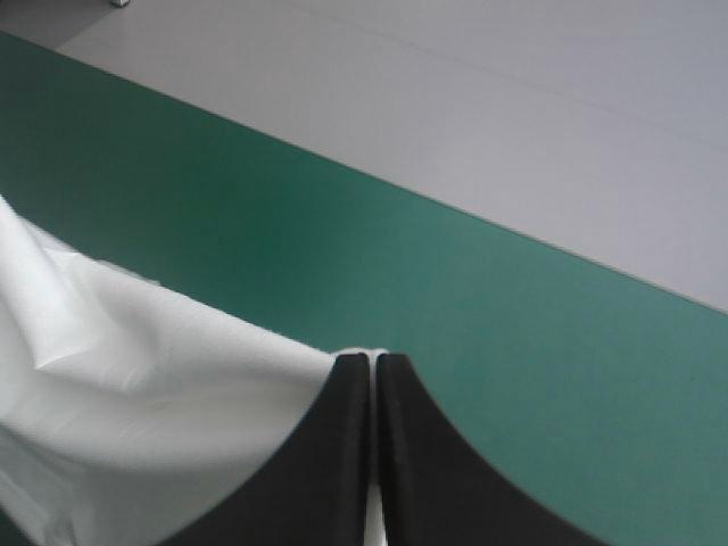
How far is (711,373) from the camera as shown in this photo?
0.585 m

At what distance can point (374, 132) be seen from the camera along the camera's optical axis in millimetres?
794

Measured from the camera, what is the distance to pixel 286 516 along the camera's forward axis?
6.4cm

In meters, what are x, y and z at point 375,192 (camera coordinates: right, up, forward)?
(0.017, 0.067, 0.694)

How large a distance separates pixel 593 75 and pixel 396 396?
3.271 feet

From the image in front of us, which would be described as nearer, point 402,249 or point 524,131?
point 402,249

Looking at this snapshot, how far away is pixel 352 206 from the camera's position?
0.674m

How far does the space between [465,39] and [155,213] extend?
0.637 m

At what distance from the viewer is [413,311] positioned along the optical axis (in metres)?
0.587

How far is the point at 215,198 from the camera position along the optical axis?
0.655 metres

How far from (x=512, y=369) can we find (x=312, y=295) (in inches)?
8.44

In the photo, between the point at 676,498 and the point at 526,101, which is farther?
the point at 526,101

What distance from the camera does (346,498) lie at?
7.0 cm

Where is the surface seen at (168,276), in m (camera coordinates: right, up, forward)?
(-0.198, -0.031, 0.577)

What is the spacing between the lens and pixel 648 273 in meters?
0.680

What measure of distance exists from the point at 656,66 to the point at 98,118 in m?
0.917

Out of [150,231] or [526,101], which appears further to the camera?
[526,101]
